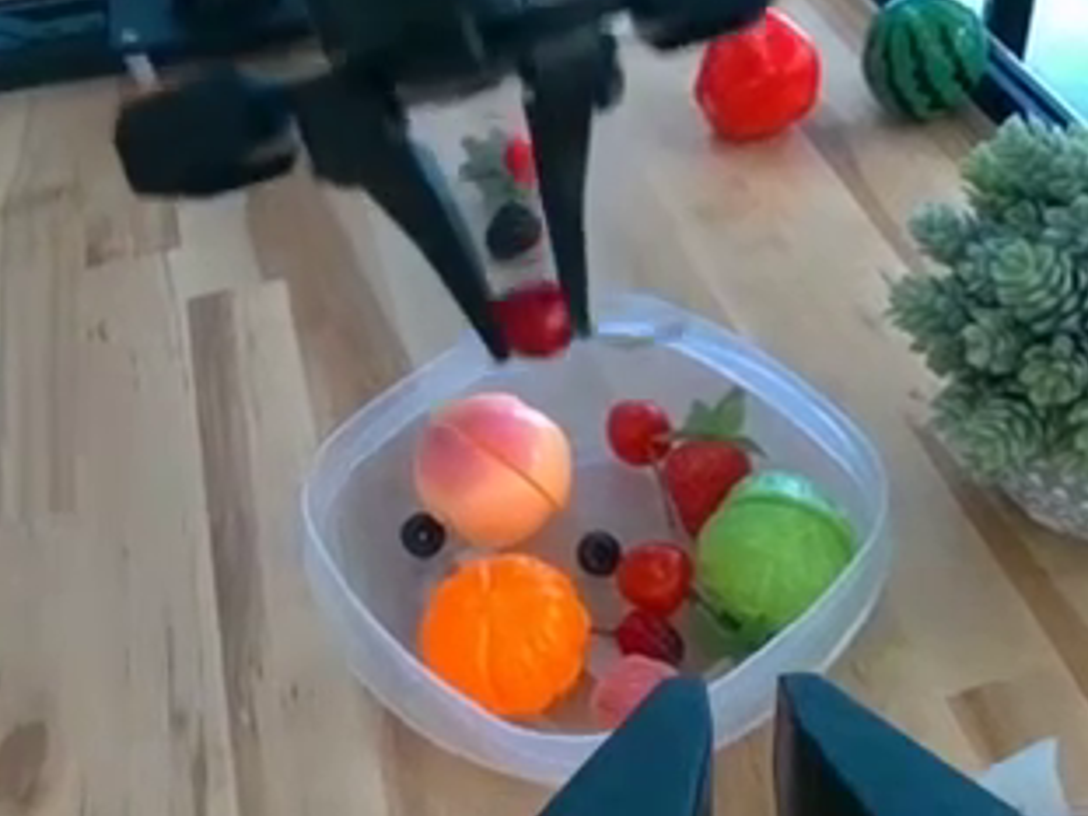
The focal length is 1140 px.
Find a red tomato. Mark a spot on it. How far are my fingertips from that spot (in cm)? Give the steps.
Where the fingertips would meet: at (748, 725), depth ≈ 10.9 cm
Red tomato: at (757, 71), depth ≈ 60.6 cm
Forward = object depth − fingertip depth = 60.6 − 10.9 = 49.7 cm
Right of the fingertips ≈ 5.3 cm
Down from the fingertips ≈ -26.3 cm
Distance = √(forward² + right² + down²) = √(49.7² + 5.3² + (-26.3)²) = 56.5 cm
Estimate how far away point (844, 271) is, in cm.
55.1
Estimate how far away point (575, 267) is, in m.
0.376
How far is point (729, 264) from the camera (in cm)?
55.6
